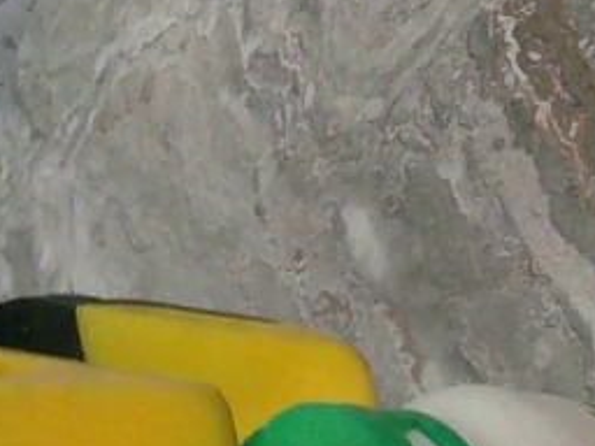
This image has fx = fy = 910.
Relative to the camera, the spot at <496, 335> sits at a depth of 0.227 m.
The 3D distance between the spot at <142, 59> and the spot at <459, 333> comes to 0.275 m.
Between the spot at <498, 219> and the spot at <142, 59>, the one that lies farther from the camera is the spot at <142, 59>.
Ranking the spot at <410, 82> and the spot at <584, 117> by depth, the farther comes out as the spot at <410, 82>.
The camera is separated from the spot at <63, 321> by 0.182 m.
